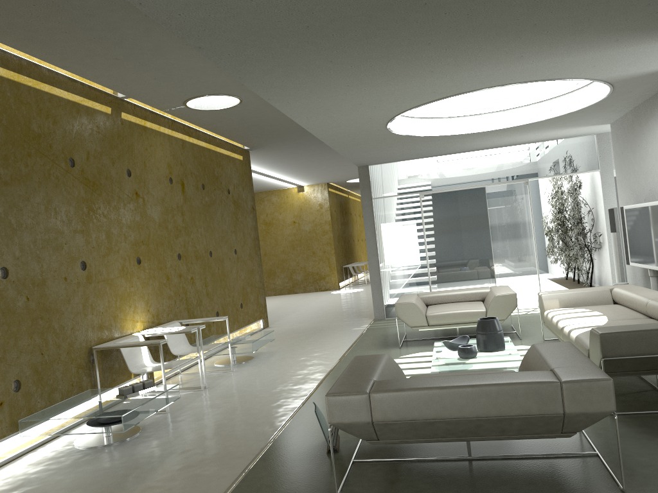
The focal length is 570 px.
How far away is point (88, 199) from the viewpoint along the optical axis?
18.6 feet

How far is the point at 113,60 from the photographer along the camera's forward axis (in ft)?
17.2

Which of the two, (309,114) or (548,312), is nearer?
(309,114)

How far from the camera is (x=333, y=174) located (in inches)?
616

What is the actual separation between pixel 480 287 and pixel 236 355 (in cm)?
350

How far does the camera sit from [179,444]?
4.34 meters

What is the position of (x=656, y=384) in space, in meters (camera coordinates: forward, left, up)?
(4.52, -2.60, -1.09)

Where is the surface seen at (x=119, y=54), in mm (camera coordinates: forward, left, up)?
(5120, 1885, 1729)

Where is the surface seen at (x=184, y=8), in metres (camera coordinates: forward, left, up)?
(2.98, 0.76, 1.25)

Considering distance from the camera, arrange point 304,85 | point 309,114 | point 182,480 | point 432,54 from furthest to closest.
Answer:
point 309,114
point 304,85
point 432,54
point 182,480

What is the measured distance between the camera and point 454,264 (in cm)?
964

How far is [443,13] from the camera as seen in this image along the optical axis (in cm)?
344

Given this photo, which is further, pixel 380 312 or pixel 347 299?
pixel 347 299

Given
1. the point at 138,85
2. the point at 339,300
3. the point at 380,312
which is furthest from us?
the point at 339,300

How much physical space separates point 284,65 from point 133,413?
9.35 feet

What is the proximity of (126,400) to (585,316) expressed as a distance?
14.0 feet

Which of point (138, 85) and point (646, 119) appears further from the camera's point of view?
point (646, 119)

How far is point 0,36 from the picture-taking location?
4470 millimetres

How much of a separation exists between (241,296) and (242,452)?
555 centimetres

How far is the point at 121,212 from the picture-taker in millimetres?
6214

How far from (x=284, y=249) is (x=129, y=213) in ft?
37.3

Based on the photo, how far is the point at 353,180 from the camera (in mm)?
18079

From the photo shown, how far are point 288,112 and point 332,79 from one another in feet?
3.26
